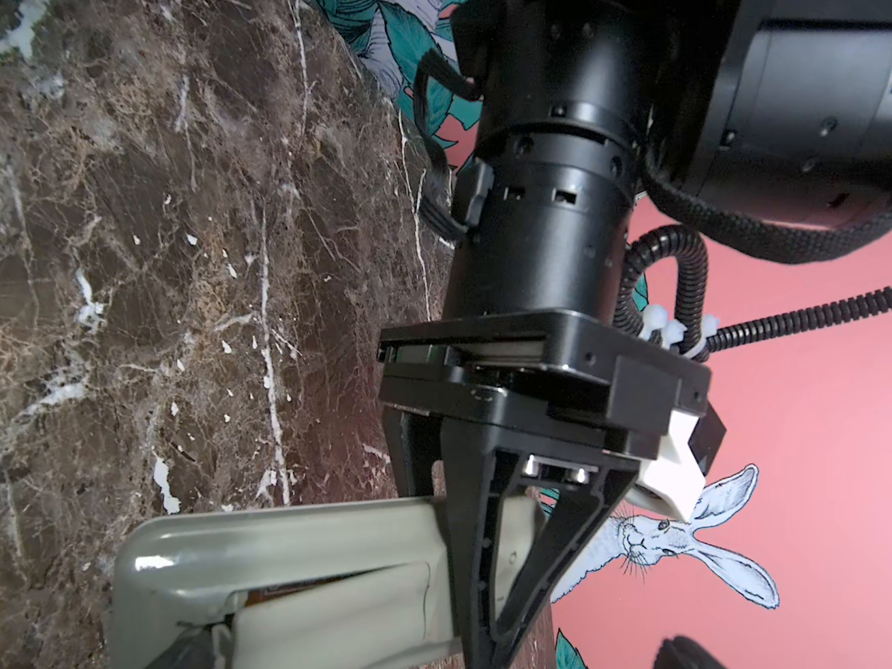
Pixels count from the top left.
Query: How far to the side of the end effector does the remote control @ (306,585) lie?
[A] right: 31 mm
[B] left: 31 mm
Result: B
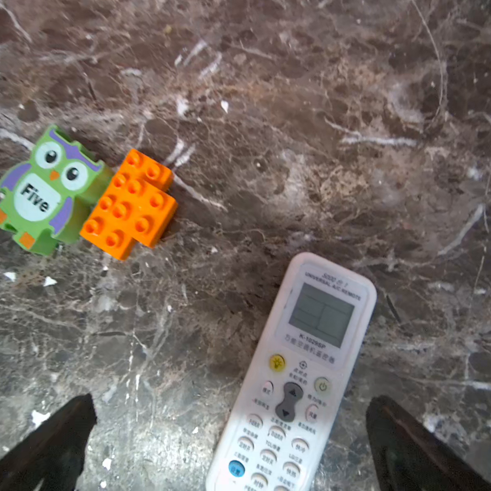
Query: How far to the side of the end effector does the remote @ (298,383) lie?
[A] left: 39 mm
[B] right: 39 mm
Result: B
